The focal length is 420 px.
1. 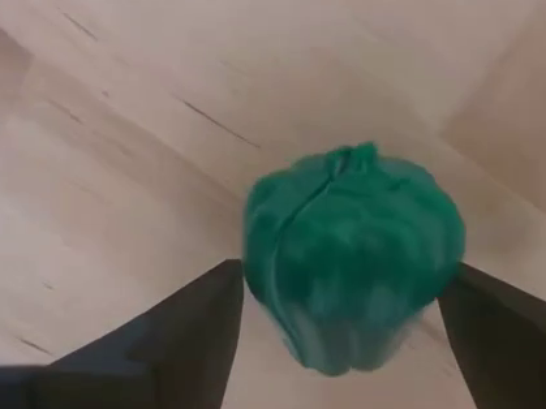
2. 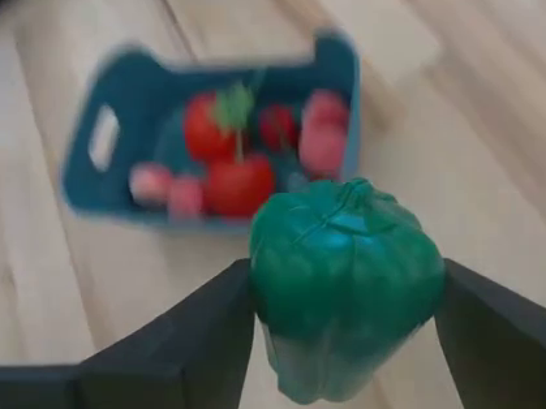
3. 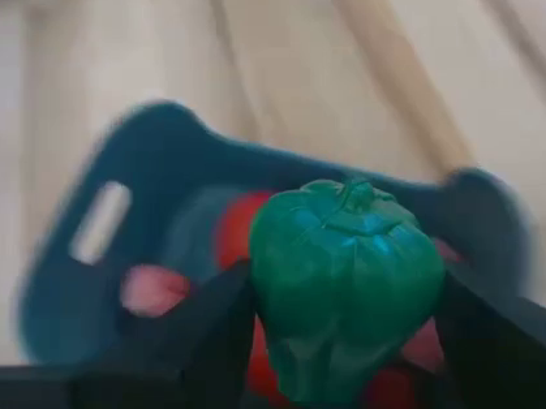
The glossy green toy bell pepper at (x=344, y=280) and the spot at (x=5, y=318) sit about 8.1 inches from each other.
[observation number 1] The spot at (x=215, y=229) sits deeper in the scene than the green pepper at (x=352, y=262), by 1.8 inches.
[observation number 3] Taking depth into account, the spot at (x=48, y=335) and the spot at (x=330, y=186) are 4.5 inches apart.
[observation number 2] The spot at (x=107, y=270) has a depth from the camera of 10.9 inches.
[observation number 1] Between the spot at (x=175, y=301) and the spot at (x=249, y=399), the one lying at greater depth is the spot at (x=249, y=399).
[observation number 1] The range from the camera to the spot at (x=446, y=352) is 5.0 inches.
